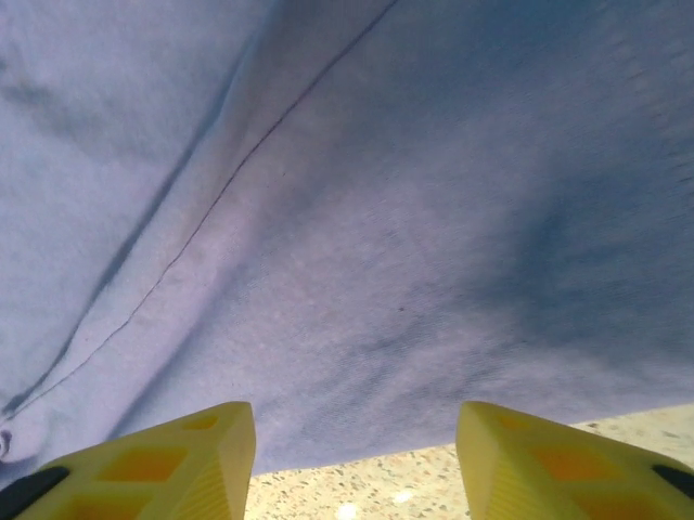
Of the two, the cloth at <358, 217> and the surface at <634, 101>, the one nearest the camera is the surface at <634, 101>.
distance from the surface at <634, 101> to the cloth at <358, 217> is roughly 6.6 cm
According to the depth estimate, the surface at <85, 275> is 17.4 cm from the camera.
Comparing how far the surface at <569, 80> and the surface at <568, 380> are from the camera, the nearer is the surface at <569, 80>.
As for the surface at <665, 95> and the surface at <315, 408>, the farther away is the surface at <315, 408>.
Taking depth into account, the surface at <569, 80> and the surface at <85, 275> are 18.3 cm apart.
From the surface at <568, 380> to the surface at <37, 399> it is 27.7 cm.
